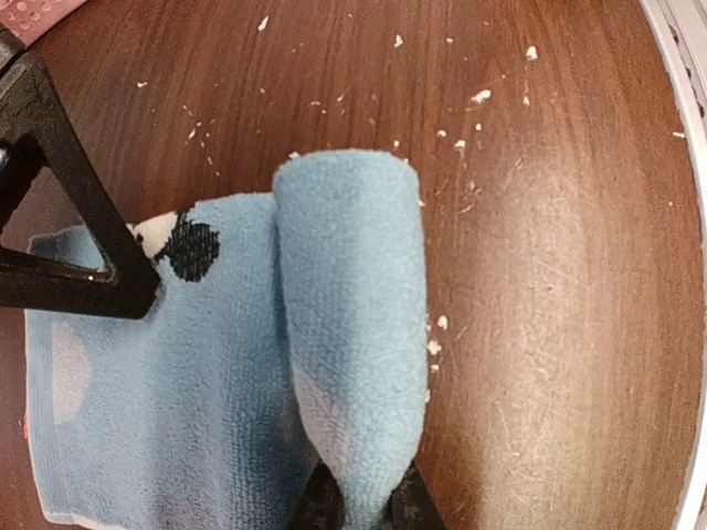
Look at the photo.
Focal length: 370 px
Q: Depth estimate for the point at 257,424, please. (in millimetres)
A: 94
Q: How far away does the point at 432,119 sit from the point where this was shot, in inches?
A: 4.7
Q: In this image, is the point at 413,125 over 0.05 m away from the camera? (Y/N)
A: Y
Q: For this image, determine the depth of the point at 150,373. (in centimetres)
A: 10.9
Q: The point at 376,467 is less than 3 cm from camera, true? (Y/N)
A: N
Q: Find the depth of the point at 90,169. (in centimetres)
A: 7.9
